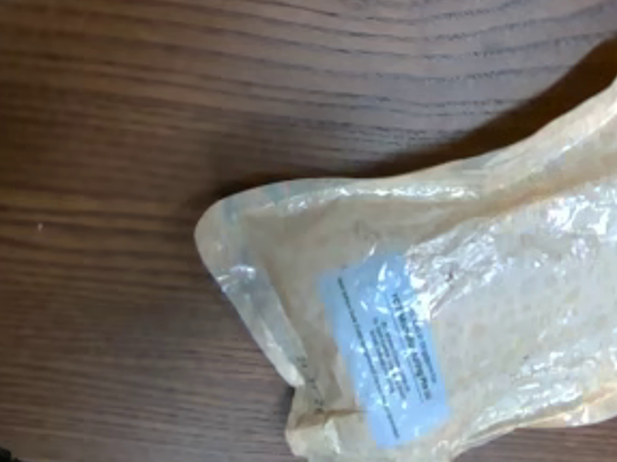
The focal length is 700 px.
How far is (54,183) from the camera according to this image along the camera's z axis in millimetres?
277

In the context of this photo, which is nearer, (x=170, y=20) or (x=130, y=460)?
(x=170, y=20)

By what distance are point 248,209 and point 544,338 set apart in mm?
125

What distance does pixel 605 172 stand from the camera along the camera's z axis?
10.00 inches

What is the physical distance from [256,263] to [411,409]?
81 mm

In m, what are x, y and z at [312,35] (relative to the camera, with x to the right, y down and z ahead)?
(0.002, -0.075, 0.269)

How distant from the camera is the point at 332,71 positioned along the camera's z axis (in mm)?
272

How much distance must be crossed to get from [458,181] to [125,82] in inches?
5.13

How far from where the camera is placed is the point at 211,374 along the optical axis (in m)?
0.297

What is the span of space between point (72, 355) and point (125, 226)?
0.059 m

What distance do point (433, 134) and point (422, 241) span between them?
0.171ft

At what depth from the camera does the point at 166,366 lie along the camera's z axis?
296 mm

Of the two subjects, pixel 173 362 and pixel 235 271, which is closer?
pixel 235 271

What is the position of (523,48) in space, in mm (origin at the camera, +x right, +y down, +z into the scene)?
(86, -73, 273)

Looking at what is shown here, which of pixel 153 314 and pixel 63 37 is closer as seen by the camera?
pixel 63 37

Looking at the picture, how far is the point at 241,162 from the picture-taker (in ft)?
0.913

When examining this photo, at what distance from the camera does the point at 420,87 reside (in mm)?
274

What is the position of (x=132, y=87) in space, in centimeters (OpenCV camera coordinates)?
(-6.6, -5.4, 27.0)

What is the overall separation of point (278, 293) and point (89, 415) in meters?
0.105

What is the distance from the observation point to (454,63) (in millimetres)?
273

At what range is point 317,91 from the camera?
0.897 feet
